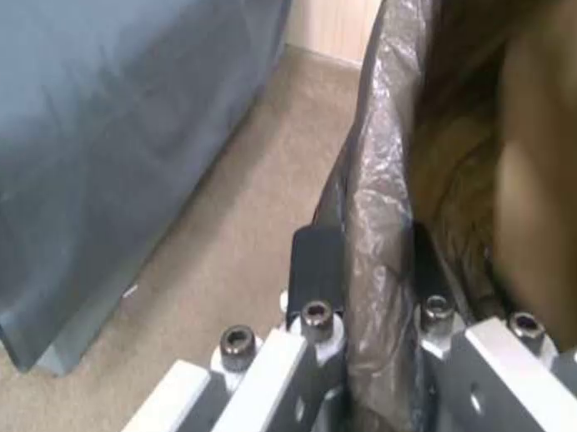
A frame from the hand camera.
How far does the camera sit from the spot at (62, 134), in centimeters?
37.5
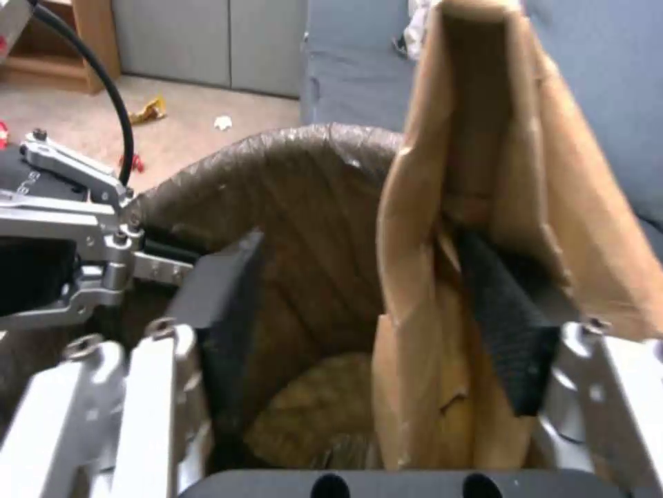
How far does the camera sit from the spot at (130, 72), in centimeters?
172.3
